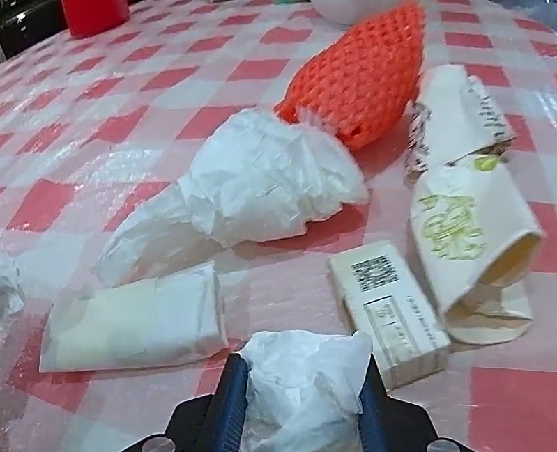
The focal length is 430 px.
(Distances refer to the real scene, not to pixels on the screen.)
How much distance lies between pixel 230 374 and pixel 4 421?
0.152m

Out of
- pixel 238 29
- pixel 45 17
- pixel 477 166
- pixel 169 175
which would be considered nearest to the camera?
pixel 477 166

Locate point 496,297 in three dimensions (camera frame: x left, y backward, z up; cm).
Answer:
(-9.3, -16.6, -3.0)

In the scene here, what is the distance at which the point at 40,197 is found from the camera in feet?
1.046

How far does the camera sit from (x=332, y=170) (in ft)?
0.678

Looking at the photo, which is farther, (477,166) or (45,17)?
(45,17)

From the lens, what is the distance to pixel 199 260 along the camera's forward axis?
21.3 cm

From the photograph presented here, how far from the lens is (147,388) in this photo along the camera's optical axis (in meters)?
0.175

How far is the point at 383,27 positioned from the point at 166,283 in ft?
0.626

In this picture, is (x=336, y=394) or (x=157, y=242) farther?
(x=157, y=242)

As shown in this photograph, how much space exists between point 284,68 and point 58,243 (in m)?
0.280

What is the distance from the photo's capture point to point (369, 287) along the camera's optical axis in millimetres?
176

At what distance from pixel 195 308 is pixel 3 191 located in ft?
0.970

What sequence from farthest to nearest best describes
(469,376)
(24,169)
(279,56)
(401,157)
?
(279,56) > (24,169) > (401,157) > (469,376)

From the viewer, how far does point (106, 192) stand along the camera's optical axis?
30.2 cm

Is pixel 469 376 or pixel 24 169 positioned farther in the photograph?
pixel 24 169

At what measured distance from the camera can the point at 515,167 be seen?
24.9cm

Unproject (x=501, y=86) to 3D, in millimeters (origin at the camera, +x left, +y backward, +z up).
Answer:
(-201, -341, 132)

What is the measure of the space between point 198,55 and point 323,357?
479mm

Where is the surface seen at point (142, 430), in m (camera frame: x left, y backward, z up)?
(0.058, -0.158, -0.084)

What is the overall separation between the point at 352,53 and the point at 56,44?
2.949 ft

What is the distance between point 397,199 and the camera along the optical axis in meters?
0.241

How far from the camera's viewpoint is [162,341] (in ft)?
0.548
